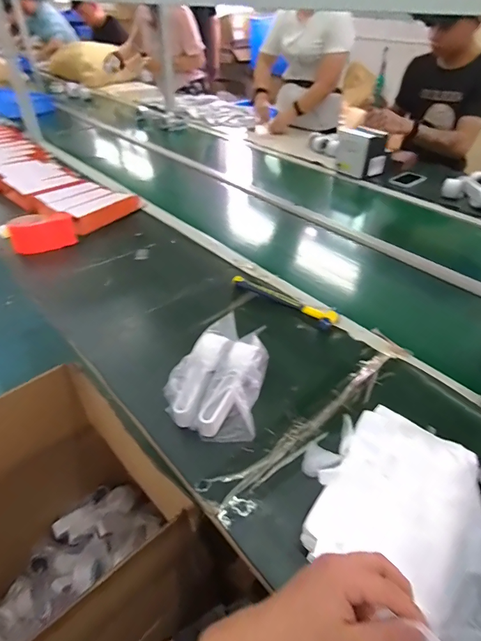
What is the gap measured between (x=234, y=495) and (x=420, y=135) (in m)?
1.503

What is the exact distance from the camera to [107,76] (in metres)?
2.372

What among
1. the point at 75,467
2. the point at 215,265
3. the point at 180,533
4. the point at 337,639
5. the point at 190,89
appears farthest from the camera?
the point at 190,89

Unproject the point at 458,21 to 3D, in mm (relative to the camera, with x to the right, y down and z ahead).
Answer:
(749, -1028, 1290)

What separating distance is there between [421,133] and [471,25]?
0.347m

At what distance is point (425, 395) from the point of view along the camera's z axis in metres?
0.593

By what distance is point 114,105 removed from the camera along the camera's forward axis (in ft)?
8.210

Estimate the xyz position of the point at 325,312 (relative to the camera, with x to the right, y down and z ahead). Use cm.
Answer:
(16.7, -1.6, 74.5)

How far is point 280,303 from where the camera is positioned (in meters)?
0.789

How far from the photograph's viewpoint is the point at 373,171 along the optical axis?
1.370m

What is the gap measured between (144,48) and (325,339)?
8.164 feet

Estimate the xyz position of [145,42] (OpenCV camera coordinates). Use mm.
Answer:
(-579, -1699, 2348)

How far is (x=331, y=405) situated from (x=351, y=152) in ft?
3.542

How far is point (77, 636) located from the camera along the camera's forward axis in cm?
51.5

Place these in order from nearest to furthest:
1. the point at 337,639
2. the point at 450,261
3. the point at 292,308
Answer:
the point at 337,639 < the point at 292,308 < the point at 450,261

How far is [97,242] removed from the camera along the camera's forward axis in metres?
1.013

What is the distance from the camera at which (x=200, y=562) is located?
686mm

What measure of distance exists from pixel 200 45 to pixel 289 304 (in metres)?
2.163

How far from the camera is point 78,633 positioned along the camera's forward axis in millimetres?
516

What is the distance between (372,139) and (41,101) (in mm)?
1708

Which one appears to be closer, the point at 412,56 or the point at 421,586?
the point at 421,586

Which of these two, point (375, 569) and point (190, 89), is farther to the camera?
point (190, 89)

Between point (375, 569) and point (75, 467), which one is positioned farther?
point (75, 467)
